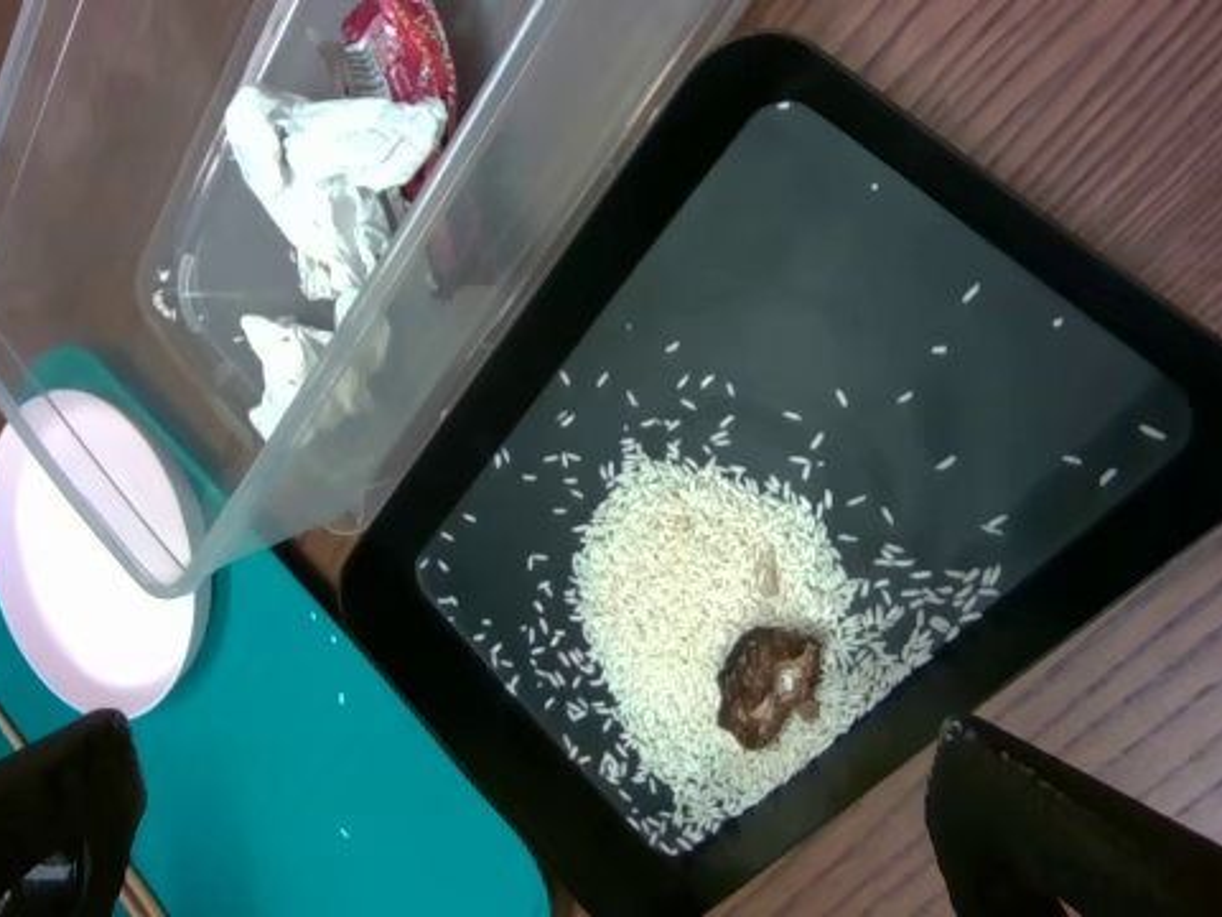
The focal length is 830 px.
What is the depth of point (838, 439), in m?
0.280
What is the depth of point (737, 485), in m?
0.298
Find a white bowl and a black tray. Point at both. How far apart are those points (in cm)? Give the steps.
White bowl: pixel (110, 638), depth: about 48.5 cm
Black tray: pixel (1202, 390), depth: about 23.0 cm
Difference in the image plane: about 45.4 cm
Depth difference = 48.5 - 23.0 = 25.5 cm
Distance = sqrt(difference in the image plane^2 + depth difference^2) = sqrt(45.4^2 + 25.5^2) = 52.1 cm
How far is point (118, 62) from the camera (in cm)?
33.3
